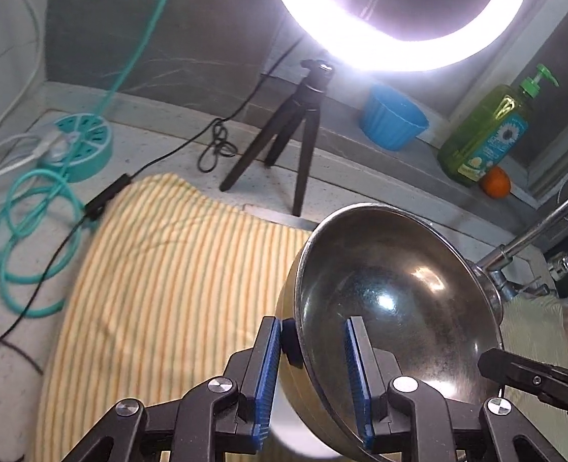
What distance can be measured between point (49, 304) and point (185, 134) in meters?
0.306

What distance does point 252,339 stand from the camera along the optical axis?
27.7 centimetres

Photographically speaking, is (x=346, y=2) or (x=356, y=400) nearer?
(x=356, y=400)

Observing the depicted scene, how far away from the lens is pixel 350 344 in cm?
10.2

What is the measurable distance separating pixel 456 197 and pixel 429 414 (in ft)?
1.829

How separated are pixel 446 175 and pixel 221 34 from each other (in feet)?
1.472

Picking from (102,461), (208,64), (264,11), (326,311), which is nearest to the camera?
(102,461)

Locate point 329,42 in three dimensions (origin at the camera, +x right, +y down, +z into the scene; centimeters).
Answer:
(3.9, -17.7, 25.3)

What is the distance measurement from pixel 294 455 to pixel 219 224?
248mm

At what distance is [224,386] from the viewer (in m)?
0.077

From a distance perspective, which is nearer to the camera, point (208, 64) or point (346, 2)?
point (346, 2)

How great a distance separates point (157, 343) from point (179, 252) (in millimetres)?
96

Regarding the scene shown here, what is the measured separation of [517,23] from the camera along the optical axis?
353mm

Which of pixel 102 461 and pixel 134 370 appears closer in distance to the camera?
pixel 102 461

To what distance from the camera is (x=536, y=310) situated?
47.3 centimetres

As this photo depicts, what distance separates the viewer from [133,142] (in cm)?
41.5

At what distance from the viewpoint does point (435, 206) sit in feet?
1.754

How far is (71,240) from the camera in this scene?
0.291 metres

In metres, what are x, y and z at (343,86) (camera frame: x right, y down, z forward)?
(0.099, -0.256, 0.503)

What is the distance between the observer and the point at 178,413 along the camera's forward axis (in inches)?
2.59

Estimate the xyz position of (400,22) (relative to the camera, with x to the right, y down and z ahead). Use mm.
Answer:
(110, -211, 246)

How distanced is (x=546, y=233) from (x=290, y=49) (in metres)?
0.762

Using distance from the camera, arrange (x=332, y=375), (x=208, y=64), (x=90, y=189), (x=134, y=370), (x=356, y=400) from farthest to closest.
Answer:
(x=208, y=64) → (x=90, y=189) → (x=134, y=370) → (x=332, y=375) → (x=356, y=400)
